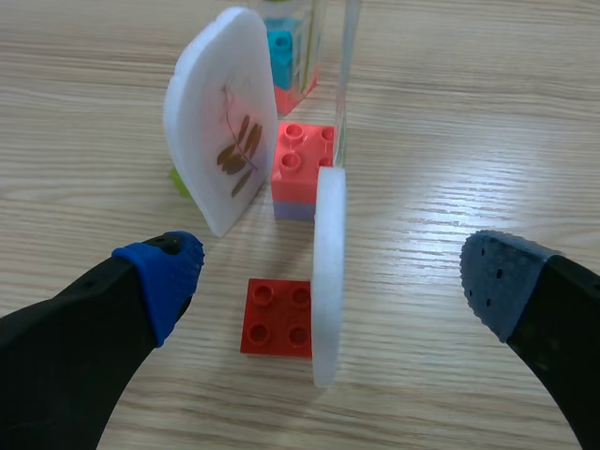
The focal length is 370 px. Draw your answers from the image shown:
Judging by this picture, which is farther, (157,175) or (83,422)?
(157,175)

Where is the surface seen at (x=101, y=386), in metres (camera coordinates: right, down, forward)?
(-0.042, 0.032, 0.076)

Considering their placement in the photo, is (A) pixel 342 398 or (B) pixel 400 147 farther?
(B) pixel 400 147

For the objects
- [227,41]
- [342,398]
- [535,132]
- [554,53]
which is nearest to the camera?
[227,41]

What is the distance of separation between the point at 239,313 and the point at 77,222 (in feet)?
0.336

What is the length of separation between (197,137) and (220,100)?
1.6 centimetres

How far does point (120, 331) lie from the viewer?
3.22 inches

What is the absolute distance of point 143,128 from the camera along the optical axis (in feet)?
0.725

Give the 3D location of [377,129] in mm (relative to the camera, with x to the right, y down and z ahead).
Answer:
(45, -62, 222)

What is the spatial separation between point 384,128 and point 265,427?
0.569ft

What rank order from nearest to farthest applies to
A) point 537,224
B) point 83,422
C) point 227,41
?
1. point 83,422
2. point 227,41
3. point 537,224

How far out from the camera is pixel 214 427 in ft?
0.522

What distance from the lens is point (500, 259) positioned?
0.092 m

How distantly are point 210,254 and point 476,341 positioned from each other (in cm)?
13.8

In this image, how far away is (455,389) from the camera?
16.6 cm

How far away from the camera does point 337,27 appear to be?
258mm

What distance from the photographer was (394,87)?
9.28 inches

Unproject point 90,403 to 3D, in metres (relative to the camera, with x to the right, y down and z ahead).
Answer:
(-0.043, 0.035, 0.073)

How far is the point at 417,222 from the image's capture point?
199mm

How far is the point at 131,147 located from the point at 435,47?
0.209 meters

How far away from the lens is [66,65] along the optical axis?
24.1cm

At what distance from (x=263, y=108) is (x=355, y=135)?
0.075m

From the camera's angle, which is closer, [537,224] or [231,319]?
[231,319]
